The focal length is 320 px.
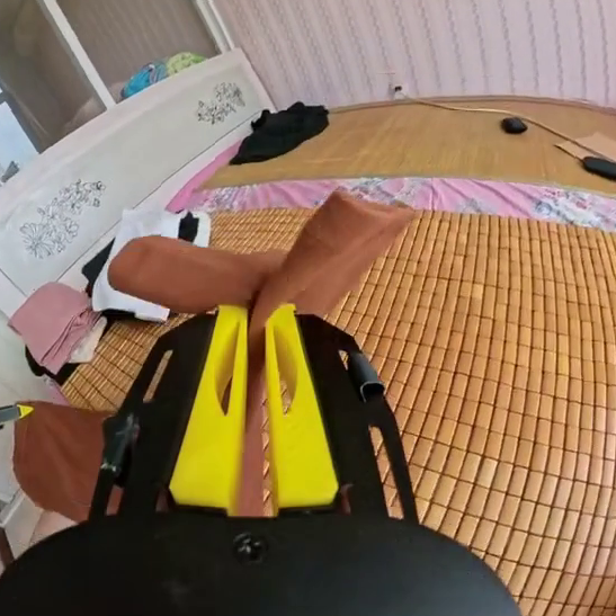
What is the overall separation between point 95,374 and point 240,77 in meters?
1.75

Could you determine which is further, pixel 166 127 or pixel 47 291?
pixel 166 127

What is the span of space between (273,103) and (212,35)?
57.9 centimetres

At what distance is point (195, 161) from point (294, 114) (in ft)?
1.95

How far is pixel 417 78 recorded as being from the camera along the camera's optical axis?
137.3 cm

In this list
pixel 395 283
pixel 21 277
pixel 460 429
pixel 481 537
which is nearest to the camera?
pixel 481 537

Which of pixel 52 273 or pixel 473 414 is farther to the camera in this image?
pixel 52 273

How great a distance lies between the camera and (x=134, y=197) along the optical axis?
1.25 meters

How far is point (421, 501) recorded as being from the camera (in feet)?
1.23

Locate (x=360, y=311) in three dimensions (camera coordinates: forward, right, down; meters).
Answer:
(0.640, 0.107, 0.007)

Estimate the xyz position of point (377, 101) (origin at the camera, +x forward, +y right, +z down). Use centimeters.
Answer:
(148.6, 41.0, -109.1)

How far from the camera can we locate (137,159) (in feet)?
3.98

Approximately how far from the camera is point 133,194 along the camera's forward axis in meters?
1.24

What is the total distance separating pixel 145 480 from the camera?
0.06 m

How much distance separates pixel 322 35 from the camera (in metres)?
1.34

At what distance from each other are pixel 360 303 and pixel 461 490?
1.297ft

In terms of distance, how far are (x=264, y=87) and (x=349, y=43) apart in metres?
0.62

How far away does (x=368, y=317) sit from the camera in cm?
62.3

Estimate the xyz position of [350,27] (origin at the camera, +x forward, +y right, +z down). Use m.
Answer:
(1.268, 0.286, -1.441)

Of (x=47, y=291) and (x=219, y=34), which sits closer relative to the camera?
(x=47, y=291)

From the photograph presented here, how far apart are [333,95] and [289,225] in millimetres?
1226

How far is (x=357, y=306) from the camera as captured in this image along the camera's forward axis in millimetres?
648

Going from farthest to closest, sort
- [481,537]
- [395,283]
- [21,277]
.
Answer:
[21,277]
[395,283]
[481,537]
